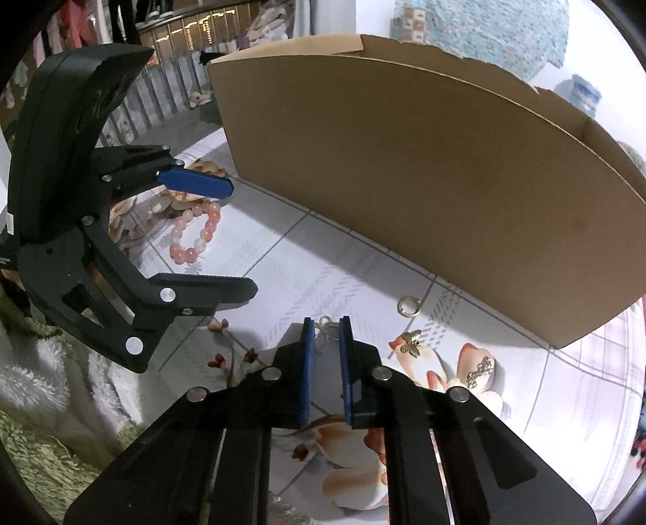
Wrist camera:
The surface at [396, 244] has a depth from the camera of 149 millimeters.
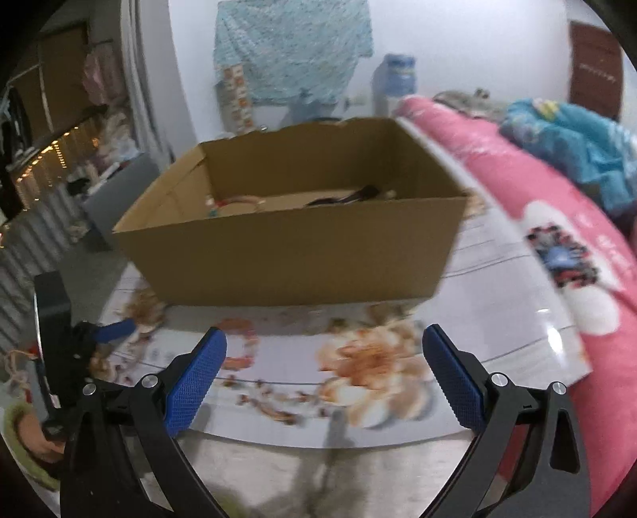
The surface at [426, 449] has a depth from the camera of 124 millimeters.
